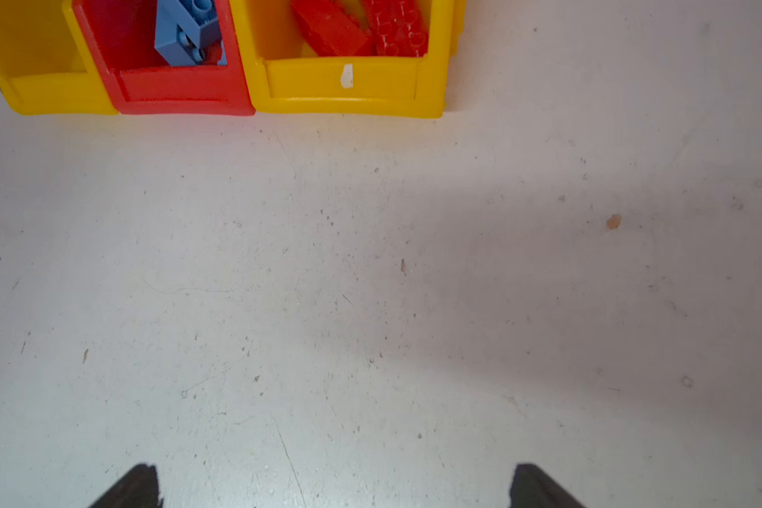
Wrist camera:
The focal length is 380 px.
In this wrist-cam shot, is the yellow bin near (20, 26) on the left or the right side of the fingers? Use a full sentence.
To line up with the yellow bin near (20, 26), the gripper must shift left.

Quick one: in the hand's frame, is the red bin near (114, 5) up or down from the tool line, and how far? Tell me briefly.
Move the gripper 12.0 cm up.

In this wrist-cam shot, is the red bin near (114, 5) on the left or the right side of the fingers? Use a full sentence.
To line up with the red bin near (114, 5), the gripper must shift left.

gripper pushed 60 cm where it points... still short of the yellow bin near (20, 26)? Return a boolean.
false

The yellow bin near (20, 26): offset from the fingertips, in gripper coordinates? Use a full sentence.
It's 25.6 cm to the left, 11.2 cm up and 31.3 cm forward.

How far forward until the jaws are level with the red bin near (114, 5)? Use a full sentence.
Measured along the approach axis, the fingertips are short of the red bin near (114, 5) by 25.6 cm.

